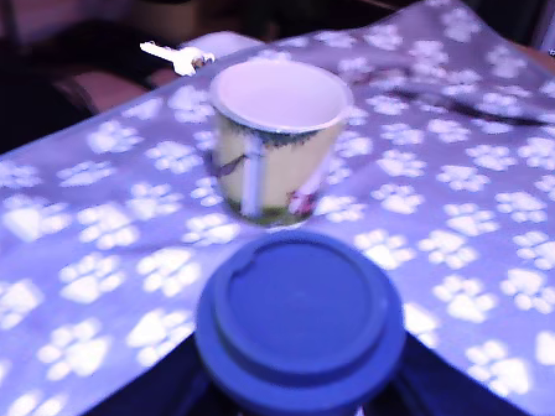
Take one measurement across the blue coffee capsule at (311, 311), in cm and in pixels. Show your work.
True span ≈ 3.3 cm
Endpoints: (242, 407), (355, 251)
Span in pixels = √((355 − 242)² + (407 − 251)²) = 193 px
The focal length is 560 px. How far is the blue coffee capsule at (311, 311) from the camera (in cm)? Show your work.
Distance = focal length × true span / span in pixels = 560 × 3.3 / 193 = 9.6 cm
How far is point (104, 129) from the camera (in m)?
0.404
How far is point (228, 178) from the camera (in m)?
0.344
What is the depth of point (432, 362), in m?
0.093
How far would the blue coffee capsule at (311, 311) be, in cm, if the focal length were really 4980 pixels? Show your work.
Distance = focal length × true span / span in pixels = 4980 × 3.3 / 193 = 85.2 cm
